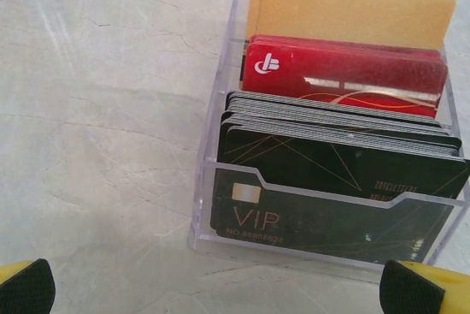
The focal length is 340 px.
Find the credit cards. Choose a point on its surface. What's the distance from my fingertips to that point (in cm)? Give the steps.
Where the fingertips would meet: at (216, 280), depth: about 9.3 cm
Credit cards: at (343, 75), depth: about 14.6 cm
Forward = object depth - fingertip depth = 14.6 - 9.3 = 5.3 cm
Right of the fingertips: about 5.6 cm
Down from the fingertips: about -6.9 cm
Total distance = sqrt(forward^2 + right^2 + down^2) = sqrt(5.3^2 + 5.6^2 + (-6.9)^2) = 10.3 cm
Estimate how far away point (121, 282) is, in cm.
14.7
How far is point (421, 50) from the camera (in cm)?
14.9
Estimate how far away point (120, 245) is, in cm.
15.8
